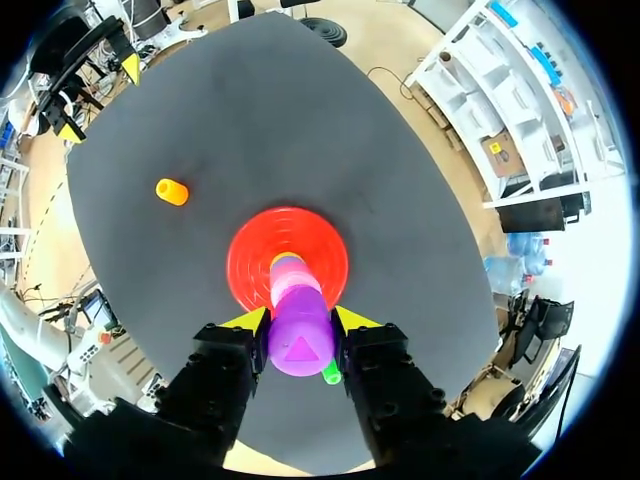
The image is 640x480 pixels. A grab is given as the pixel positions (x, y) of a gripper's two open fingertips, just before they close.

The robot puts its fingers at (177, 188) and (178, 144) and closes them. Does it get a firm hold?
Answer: No

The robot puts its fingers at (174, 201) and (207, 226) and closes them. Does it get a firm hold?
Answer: No

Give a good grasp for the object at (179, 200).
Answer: [[167, 209], [181, 176]]

